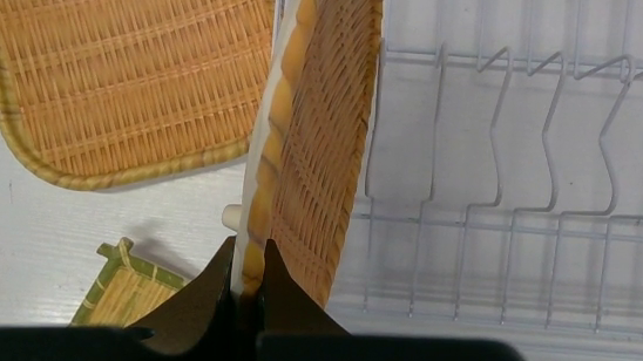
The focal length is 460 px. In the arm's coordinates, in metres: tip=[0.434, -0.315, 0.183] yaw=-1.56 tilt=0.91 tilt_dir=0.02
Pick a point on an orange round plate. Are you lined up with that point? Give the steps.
Orange round plate: pixel (319, 106)
Spot straight below the gripper: (267, 223)
Error right in the image ≈ 0.023 m
Error up in the image ≈ 0.049 m
Image right, in the arm's axes = (cos(yaw), sin(yaw)) = (cos(-1.56), sin(-1.56)) = (0.011, -1.000)
Image up, in the arm's axes = (-sin(yaw), cos(yaw)) = (1.000, 0.011)
Move = error right × image right + error up × image up = 0.023 × (0.011, -1.000) + 0.049 × (1.000, 0.011) = (0.049, -0.022) m
Target = tip + move = (0.434, -0.315) + (0.049, -0.022) = (0.483, -0.337) m
Length of the move = √(0.049² + (-0.022)²) = 0.054 m
Lined up (within 0.02 m)? 0.054 ≥ 0.02, so no
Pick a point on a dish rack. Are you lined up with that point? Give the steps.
Dish rack: pixel (507, 141)
Spot straight below the gripper: (267, 223)
Error right in the image ≈ 0.160 m
Error up in the image ≈ 0.057 m
Image right, in the arm's axes = (cos(yaw), sin(yaw)) = (cos(-1.56), sin(-1.56)) = (0.011, -1.000)
Image up, in the arm's axes = (-sin(yaw), cos(yaw)) = (1.000, 0.011)
Move = error right × image right + error up × image up = 0.160 × (0.011, -1.000) + 0.057 × (1.000, 0.011) = (0.059, -0.159) m
Target = tip + move = (0.434, -0.315) + (0.059, -0.159) = (0.493, -0.474) m
Length of the move = √(0.059² + (-0.159)²) = 0.170 m
Lined up (within 0.02 m)? 0.170 ≥ 0.02, so no
